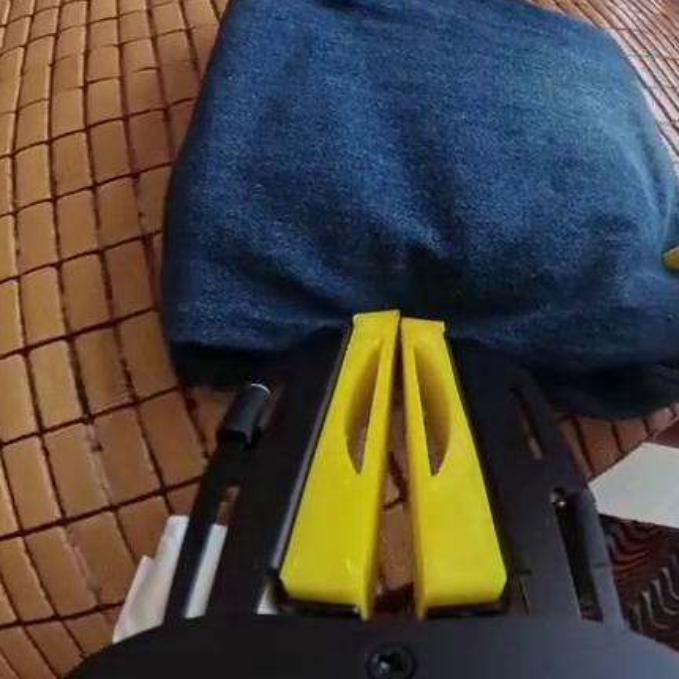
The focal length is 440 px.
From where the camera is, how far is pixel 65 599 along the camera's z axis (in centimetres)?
15.1

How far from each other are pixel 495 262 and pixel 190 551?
0.145 meters

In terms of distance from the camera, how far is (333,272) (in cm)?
17.1

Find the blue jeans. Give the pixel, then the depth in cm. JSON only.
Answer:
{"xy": [417, 190], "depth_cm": 17.3}

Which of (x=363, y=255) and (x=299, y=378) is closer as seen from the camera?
(x=299, y=378)

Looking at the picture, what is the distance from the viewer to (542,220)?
16.8cm

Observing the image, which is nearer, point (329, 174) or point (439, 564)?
point (439, 564)

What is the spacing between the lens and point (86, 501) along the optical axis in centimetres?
16.4

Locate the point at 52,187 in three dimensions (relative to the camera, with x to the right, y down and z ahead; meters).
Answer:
(-0.151, -0.075, 0.199)

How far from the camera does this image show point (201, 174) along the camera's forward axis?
0.156 m

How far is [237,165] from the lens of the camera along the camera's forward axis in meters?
0.162

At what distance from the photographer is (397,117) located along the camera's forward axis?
0.590 ft

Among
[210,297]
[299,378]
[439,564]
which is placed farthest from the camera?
[210,297]

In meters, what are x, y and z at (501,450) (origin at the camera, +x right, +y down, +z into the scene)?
(0.030, 0.022, 0.079)

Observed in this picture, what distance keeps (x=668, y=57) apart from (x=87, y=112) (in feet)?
1.617

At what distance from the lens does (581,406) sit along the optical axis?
18.1 centimetres

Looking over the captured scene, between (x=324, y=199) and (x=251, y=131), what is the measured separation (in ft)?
0.140

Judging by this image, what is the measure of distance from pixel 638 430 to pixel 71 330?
0.281m
